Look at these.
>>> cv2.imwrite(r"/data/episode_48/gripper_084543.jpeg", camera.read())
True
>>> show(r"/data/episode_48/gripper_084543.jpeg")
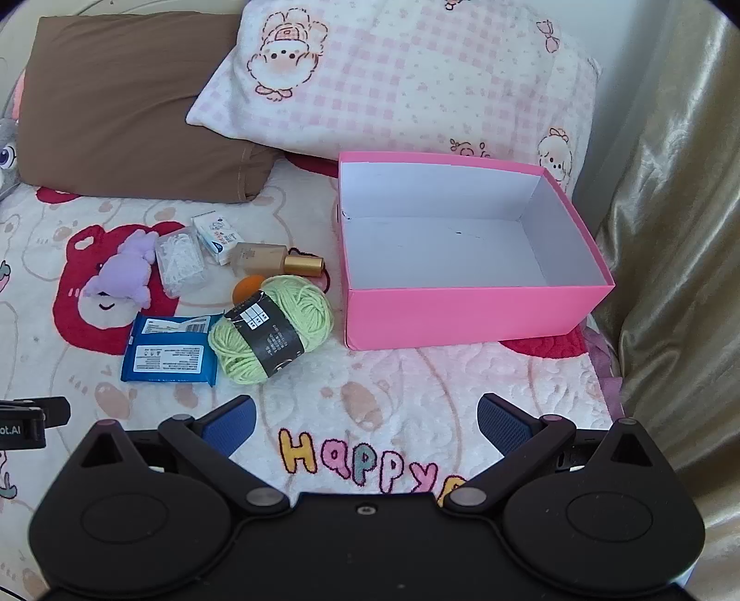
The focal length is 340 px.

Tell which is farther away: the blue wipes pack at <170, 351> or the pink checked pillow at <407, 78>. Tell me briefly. I think the pink checked pillow.
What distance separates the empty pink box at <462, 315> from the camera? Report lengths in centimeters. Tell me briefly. The depth is 31.3 cm.
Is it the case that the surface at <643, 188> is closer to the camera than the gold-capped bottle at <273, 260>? No.
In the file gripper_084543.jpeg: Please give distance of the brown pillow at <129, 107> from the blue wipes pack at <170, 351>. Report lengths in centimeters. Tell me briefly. About 41.0 cm, straight-line.
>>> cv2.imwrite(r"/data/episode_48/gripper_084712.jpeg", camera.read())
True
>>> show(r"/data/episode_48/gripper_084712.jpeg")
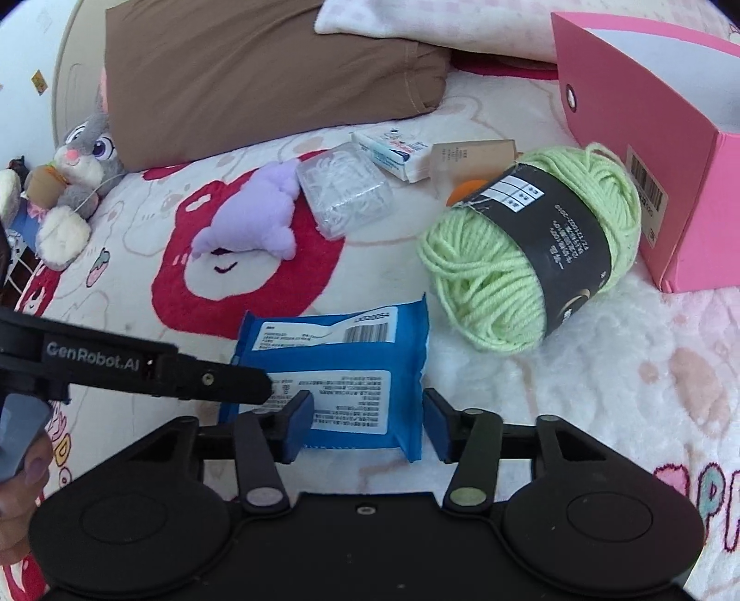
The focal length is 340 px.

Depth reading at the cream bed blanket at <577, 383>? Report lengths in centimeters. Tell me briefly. Roughly 13.9 cm from the viewpoint.
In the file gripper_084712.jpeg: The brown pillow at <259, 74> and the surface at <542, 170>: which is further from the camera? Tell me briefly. The brown pillow at <259, 74> is further.
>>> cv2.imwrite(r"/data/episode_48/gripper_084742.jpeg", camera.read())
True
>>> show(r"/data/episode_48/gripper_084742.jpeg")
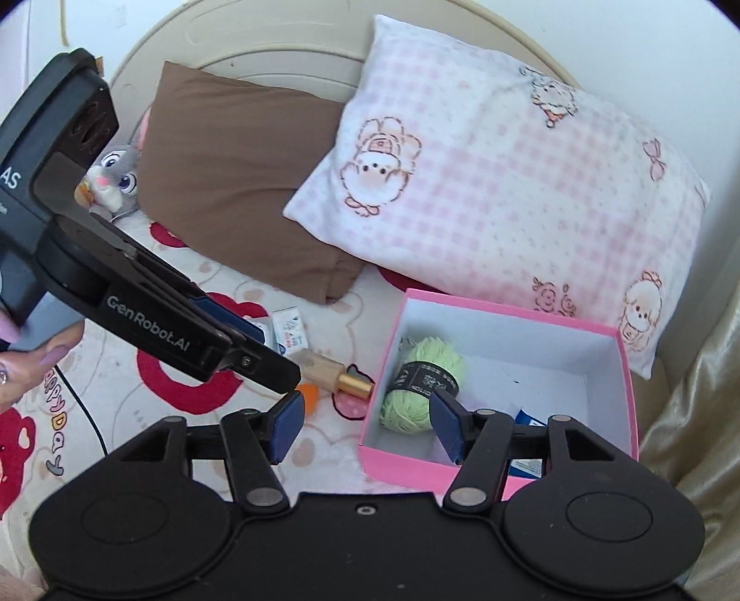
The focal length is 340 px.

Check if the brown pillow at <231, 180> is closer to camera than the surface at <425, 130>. No.
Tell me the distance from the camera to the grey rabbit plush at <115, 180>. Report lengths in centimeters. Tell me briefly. I'd estimate 64.7 cm.
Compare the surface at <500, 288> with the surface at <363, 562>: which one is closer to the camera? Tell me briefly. The surface at <363, 562> is nearer the lens.
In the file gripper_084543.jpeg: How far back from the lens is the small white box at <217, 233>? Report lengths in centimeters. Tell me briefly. I'd estimate 40.3 cm.
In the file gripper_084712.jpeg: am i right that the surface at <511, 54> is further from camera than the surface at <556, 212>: Yes.
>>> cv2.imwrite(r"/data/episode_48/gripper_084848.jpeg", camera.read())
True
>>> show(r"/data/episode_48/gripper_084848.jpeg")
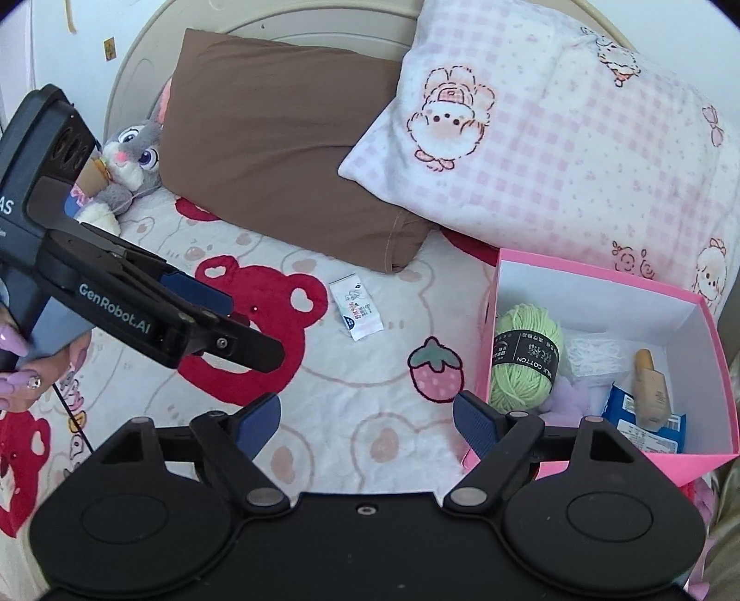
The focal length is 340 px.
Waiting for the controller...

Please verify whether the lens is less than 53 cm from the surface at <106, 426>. Yes.
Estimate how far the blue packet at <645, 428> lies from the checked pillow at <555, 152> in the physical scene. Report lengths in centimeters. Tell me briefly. 34.9 cm
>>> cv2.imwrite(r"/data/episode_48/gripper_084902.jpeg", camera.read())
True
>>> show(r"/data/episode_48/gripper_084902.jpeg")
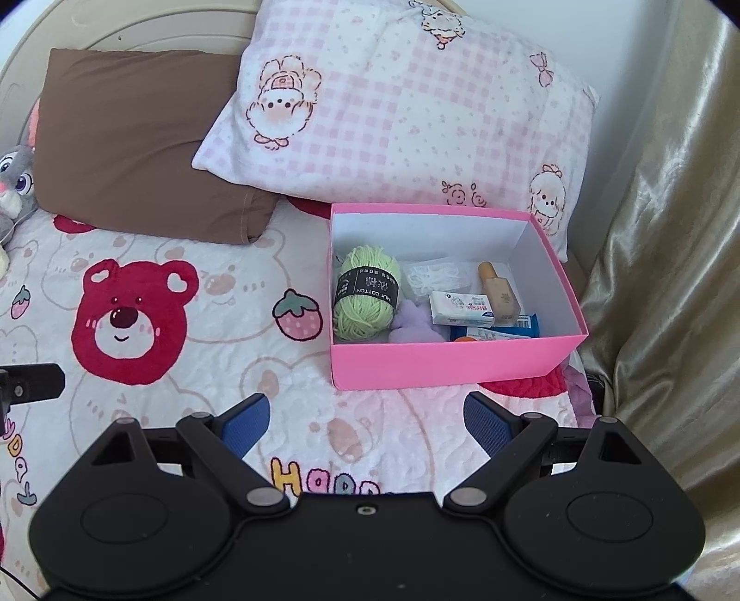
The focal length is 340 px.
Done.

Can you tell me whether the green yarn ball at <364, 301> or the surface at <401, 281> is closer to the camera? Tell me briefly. The green yarn ball at <364, 301> is closer.
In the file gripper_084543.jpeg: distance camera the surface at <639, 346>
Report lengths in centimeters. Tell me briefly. 59.2 cm.
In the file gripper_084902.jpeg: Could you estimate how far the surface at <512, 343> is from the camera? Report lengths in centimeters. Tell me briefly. About 31.9 cm.
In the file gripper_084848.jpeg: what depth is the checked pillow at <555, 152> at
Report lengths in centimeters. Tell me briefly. 35.6 cm, roughly.
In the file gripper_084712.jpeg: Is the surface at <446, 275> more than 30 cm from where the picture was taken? No.
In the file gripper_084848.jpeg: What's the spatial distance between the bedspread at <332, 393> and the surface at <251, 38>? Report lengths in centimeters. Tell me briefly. Somewhere around 66.1 cm.
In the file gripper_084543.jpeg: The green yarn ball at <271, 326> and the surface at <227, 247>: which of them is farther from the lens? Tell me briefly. The surface at <227, 247> is farther.
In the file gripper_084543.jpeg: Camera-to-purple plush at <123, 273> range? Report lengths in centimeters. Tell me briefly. Somewhere near 34.5 cm.
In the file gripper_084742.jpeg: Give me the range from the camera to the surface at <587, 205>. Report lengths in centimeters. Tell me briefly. 40.5 cm or so.
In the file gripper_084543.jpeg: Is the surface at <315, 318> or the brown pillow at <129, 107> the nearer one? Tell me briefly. Going with the surface at <315, 318>.
